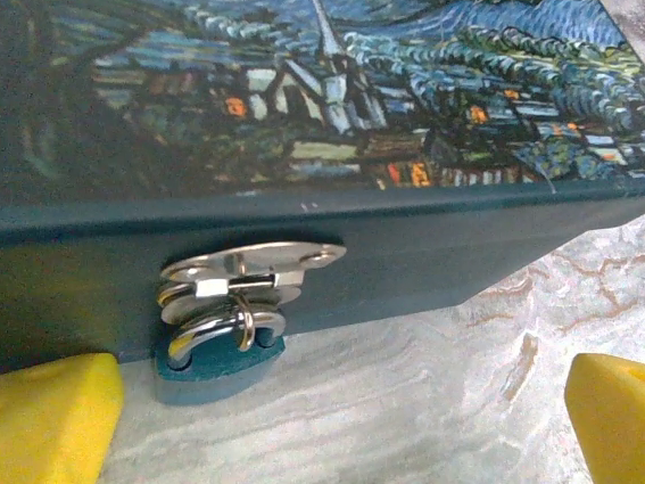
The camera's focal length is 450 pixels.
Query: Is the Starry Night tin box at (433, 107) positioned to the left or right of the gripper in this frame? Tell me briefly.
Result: My answer: right.
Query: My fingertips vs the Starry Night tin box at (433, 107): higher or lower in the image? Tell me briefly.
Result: The fingertips are lower in the image.
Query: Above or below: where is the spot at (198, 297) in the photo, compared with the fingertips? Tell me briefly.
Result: The spot at (198, 297) appears above the fingertips in the photo.
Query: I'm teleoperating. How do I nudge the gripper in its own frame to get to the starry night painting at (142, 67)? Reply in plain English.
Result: 1.0 in to the left, 2.5 in up and 0.4 in back in the hand's frame.
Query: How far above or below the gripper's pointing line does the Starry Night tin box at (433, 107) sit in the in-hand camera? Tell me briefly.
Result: A correction of 2.2 in up.
